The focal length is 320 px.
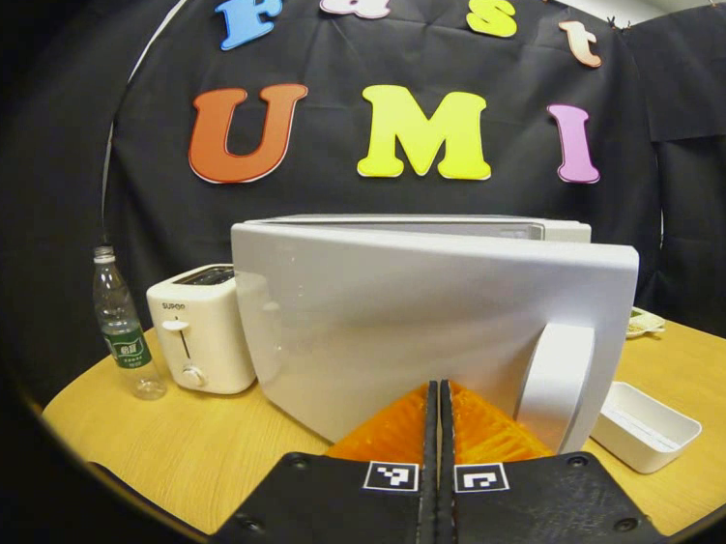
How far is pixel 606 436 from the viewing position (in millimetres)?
195

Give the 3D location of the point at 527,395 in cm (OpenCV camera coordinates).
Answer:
(6.0, 5.7, 9.9)

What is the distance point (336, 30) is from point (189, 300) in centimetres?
84.8

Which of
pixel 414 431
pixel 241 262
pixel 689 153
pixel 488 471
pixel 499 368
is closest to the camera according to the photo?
pixel 488 471

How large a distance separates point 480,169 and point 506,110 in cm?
21.9

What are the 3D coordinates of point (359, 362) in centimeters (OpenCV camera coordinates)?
(-0.5, 6.4, 18.7)

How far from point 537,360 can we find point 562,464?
5.1 centimetres

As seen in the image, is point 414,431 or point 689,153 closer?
point 414,431

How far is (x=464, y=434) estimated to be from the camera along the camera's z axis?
3.74 inches

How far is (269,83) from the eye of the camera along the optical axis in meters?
0.639

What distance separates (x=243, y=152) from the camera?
26.14 inches

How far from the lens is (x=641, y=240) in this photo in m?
0.704

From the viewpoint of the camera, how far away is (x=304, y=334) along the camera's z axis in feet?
0.716

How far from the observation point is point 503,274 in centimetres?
12.2

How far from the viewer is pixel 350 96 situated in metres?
0.658

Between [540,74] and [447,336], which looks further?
[540,74]

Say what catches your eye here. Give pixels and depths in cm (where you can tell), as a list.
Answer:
- white microwave (422, 228)
- white tray (643, 424): 18.9 cm
- clear water bottle (121, 325)
- white toaster (200, 339): 32.4 cm

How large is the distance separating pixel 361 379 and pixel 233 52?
95.4 centimetres
